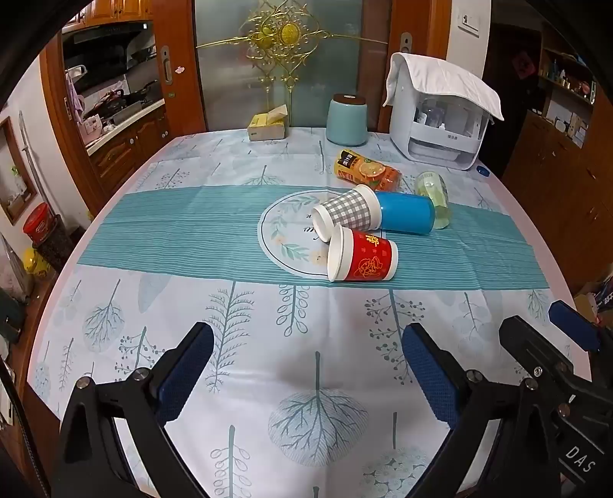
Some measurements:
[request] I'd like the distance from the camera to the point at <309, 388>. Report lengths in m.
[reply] 0.220 m.
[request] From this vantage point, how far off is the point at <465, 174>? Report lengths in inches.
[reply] 21.2 in.
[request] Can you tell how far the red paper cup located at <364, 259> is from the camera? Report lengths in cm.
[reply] 26.5 cm.
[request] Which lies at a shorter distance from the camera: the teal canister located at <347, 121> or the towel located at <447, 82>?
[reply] The towel.
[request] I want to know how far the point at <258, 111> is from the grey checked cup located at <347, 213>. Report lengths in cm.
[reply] 60.4 cm.
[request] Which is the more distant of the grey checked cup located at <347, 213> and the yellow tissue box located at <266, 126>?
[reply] The yellow tissue box.
